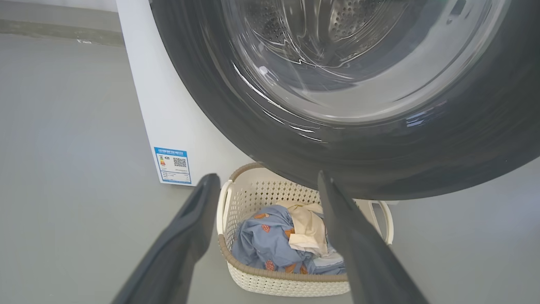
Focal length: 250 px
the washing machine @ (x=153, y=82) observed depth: 0.401 meters
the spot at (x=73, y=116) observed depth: 0.716 meters
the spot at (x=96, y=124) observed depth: 0.704 meters
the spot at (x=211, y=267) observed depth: 0.478 meters
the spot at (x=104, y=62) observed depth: 0.940 meters
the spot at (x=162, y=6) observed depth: 0.299 meters
